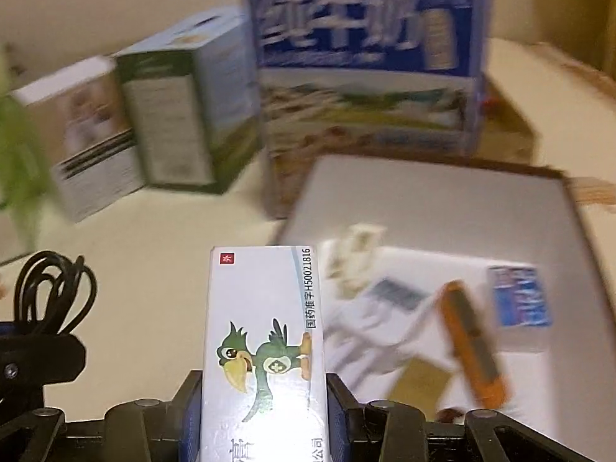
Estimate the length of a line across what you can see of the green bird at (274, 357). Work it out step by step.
Physical span ≈ 2.6 cm
Edge pixels: (225, 377), (311, 343)
Span in the image = √((311 - 225)² + (377 - 343)²) = 92 px
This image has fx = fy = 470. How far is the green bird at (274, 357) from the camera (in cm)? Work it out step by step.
Depth = focal length × physical span / span in the image = 470 × 2.6 / 92 = 13.3 cm
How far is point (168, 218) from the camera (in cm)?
58.2
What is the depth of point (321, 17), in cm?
38.2
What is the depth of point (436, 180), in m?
0.425
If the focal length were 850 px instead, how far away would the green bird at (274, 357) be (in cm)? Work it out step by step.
Depth = focal length × physical span / span in the image = 850 × 2.6 / 92 = 24.0 cm
